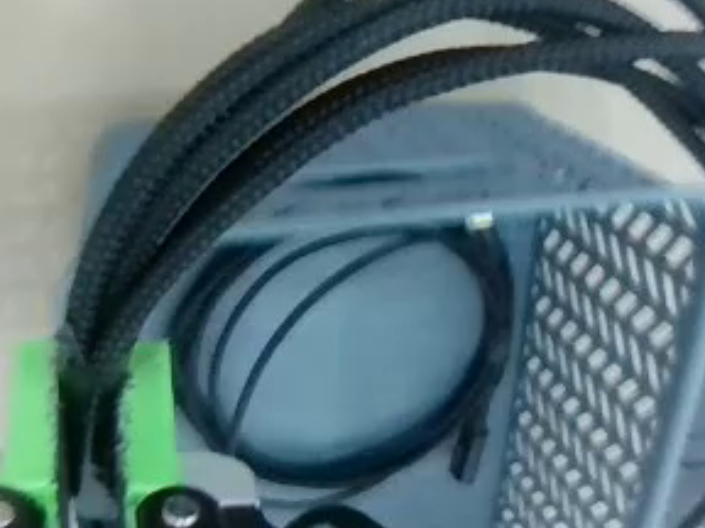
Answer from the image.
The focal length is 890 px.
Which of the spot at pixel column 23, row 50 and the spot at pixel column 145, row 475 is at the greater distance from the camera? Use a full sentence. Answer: Of the spot at pixel column 23, row 50 and the spot at pixel column 145, row 475, the one with the larger depth is the spot at pixel column 23, row 50.
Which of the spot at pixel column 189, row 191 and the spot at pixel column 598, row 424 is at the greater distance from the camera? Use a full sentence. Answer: Of the spot at pixel column 189, row 191 and the spot at pixel column 598, row 424, the one with the larger depth is the spot at pixel column 598, row 424.
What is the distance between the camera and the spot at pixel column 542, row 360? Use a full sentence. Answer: Along the camera's viewing axis, the spot at pixel column 542, row 360 is 16.9 inches out.
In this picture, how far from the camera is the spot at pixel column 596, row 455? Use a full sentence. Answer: In this image, the depth of the spot at pixel column 596, row 455 is roughly 15.4 inches.
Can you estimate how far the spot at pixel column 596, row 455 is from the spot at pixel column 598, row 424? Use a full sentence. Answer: Measured point to point, the spot at pixel column 598, row 424 and the spot at pixel column 596, row 455 are 0.7 inches apart.
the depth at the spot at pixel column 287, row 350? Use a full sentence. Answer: From the viewpoint of this photo, the spot at pixel column 287, row 350 is 16.2 inches away.
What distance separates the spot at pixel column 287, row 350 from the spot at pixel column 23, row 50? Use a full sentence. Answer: The spot at pixel column 287, row 350 and the spot at pixel column 23, row 50 sit about 7.1 inches from each other.
